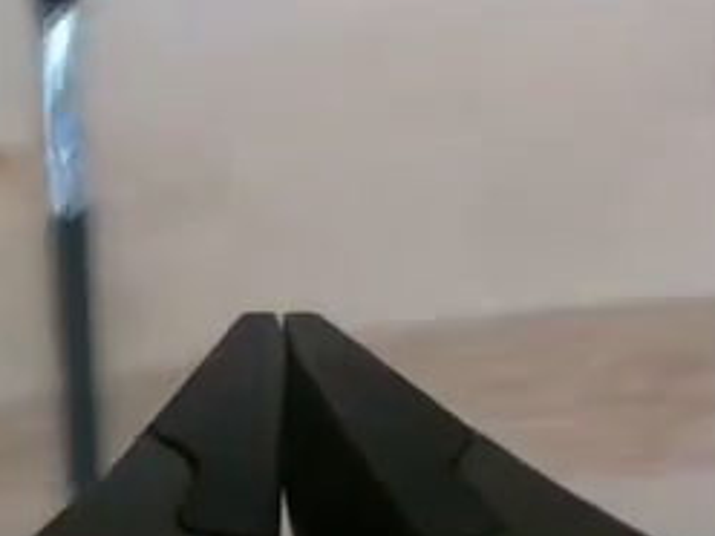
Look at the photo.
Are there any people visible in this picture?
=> No, nobody is visible.
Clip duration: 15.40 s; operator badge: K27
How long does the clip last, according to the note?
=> 15.40 s
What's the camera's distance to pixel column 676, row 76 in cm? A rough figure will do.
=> roughly 22 cm
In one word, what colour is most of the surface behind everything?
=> Beige
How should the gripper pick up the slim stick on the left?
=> Gently, by its dark section.
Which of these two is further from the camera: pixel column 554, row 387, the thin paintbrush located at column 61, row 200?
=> pixel column 554, row 387
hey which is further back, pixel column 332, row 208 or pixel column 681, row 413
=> pixel column 681, row 413
